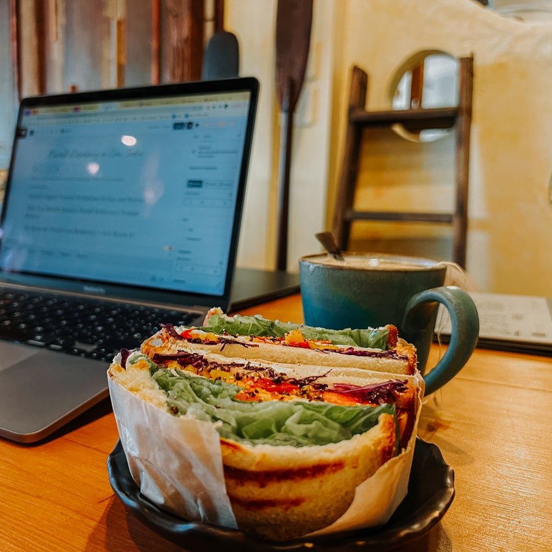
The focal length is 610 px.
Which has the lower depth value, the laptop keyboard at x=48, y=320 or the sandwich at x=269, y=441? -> The sandwich is closest.
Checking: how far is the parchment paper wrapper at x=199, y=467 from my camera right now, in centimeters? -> It's 20.9 centimeters away.
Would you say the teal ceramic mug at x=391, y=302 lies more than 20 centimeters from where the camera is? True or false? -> True.
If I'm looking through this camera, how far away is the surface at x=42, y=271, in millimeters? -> 631 millimeters or so.
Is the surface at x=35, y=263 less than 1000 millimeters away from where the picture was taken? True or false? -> True.
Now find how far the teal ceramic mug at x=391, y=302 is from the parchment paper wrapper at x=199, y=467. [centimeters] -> Close to 18.9 centimeters.
